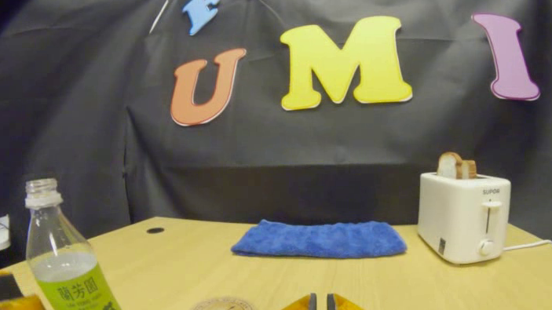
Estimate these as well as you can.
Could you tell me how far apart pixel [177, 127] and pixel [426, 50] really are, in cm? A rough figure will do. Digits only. 83
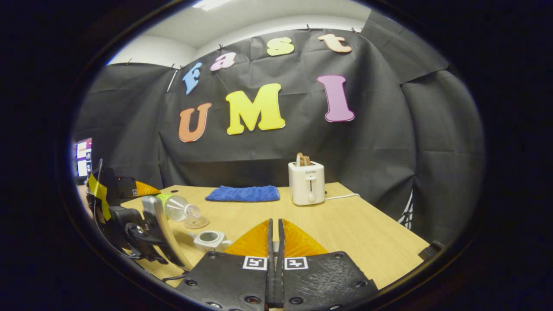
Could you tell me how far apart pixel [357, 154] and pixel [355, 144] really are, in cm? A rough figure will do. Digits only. 6
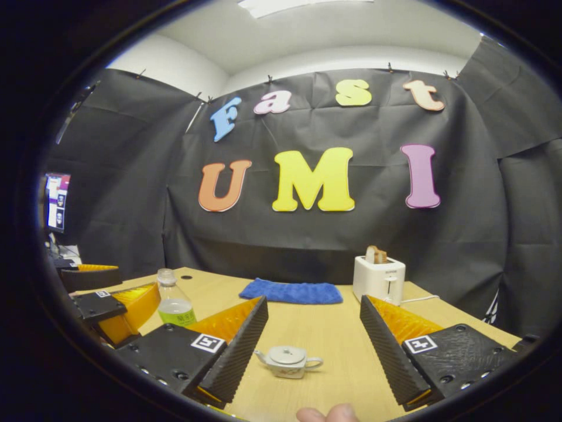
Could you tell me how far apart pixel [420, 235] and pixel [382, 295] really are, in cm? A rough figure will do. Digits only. 34
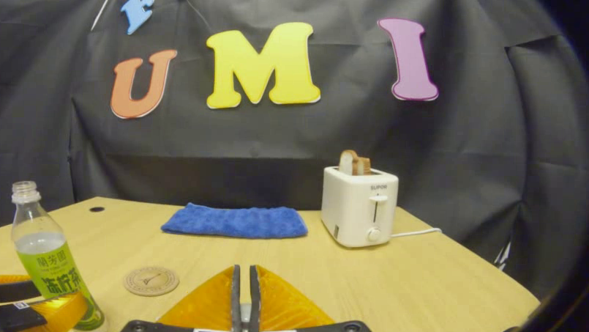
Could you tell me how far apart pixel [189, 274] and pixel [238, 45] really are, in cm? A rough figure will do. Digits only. 74
